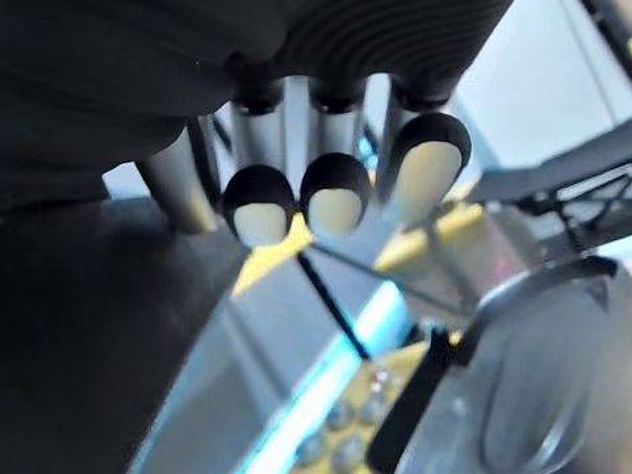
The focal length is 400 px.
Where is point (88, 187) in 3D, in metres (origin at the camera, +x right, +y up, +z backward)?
(-0.062, 0.014, -0.104)

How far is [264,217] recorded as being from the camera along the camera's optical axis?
10.7 centimetres

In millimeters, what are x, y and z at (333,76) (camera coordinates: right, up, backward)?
(4, 37, -92)

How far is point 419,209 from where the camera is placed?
117 millimetres

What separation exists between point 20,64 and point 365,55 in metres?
0.061

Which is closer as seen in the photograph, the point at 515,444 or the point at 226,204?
the point at 226,204

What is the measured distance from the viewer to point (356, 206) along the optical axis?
0.112 meters

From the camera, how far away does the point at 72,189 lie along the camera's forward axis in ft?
0.325

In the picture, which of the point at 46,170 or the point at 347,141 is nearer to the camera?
the point at 46,170

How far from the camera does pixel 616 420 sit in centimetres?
27.8

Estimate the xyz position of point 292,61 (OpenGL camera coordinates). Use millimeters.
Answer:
(-5, 39, -87)

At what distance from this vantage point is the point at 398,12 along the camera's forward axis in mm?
71

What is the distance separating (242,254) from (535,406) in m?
0.285

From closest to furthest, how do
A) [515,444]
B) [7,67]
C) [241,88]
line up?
[7,67] → [241,88] → [515,444]

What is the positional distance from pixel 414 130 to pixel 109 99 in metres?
0.066

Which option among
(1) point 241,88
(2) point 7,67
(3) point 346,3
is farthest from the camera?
(1) point 241,88

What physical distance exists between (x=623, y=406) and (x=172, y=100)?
349 millimetres

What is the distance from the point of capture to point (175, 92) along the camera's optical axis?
6.8 centimetres

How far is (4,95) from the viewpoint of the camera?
5.3 centimetres

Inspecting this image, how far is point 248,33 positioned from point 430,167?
0.184 ft

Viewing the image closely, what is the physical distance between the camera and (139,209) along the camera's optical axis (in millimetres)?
125

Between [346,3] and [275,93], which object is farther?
[275,93]
